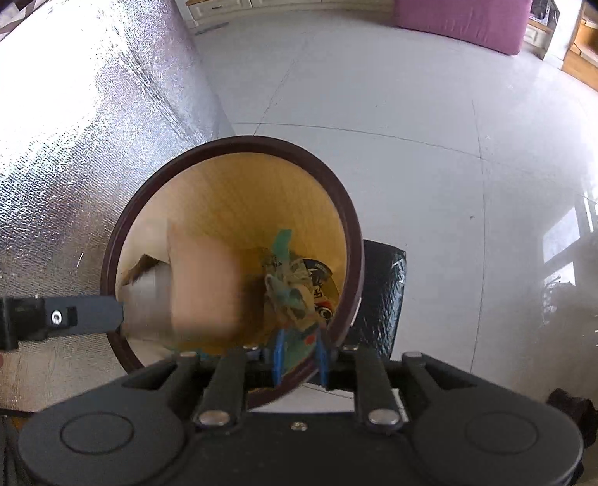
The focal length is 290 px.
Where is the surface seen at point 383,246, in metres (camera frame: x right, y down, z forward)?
(0.145, 0.005, 0.485)

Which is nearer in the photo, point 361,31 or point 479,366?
point 479,366

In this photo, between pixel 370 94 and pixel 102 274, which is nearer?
pixel 102 274

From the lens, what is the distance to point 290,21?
53.73 inches

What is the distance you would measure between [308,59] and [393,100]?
18.75 inches

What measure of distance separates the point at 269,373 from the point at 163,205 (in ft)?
0.704

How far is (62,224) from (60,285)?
81 mm

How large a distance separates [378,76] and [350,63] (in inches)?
6.14

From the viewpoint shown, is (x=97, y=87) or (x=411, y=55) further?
(x=411, y=55)

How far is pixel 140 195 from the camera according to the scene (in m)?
0.261

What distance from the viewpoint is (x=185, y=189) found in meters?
0.245

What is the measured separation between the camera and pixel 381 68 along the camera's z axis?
40.81 inches

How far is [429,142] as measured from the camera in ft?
2.771

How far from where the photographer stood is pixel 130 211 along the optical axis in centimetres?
25.8

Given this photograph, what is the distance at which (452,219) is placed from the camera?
729 millimetres

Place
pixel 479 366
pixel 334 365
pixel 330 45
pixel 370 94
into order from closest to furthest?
pixel 334 365 → pixel 479 366 → pixel 370 94 → pixel 330 45

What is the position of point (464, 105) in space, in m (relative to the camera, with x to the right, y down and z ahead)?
(0.633, -0.547, 0.895)

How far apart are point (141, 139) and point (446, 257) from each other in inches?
28.51

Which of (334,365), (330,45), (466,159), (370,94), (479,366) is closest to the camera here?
(334,365)

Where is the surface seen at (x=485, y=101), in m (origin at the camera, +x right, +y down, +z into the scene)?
(0.751, -0.592, 0.893)

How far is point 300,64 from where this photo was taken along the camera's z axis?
3.688 feet

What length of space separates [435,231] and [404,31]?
1207 millimetres

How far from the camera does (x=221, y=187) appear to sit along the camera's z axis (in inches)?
9.74
